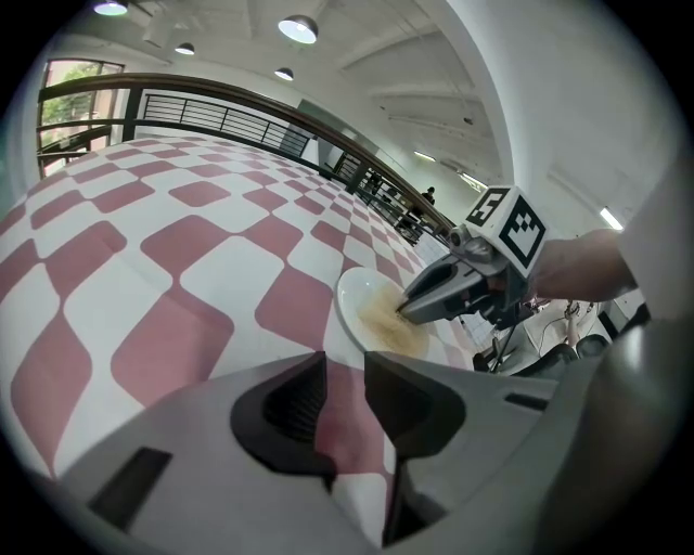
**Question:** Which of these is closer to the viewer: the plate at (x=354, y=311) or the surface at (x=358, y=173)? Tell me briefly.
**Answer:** The plate at (x=354, y=311) is the nearer one.

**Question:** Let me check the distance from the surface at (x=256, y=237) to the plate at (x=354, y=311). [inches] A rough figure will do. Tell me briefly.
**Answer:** 6 in

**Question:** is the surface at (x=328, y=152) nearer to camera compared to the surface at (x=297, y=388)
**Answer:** no

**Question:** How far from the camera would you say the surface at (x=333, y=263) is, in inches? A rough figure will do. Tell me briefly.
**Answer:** Its depth is about 9 in.

